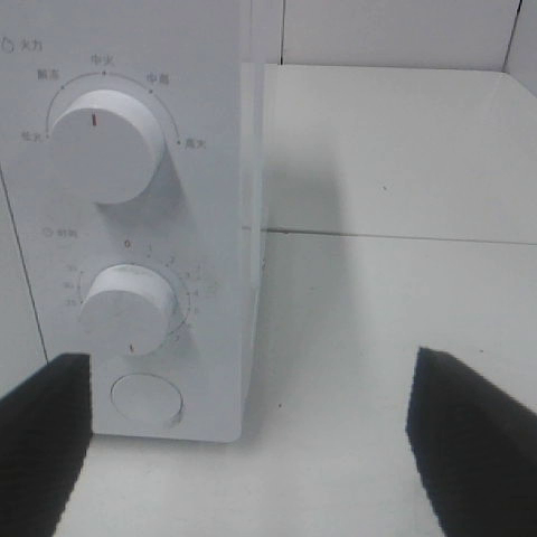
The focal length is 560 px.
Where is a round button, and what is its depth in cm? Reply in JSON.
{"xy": [107, 139], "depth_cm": 18.8}
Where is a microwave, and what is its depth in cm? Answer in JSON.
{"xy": [77, 145], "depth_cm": 19.0}
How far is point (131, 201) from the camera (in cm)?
21.8
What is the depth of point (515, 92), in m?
0.887
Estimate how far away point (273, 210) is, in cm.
53.8
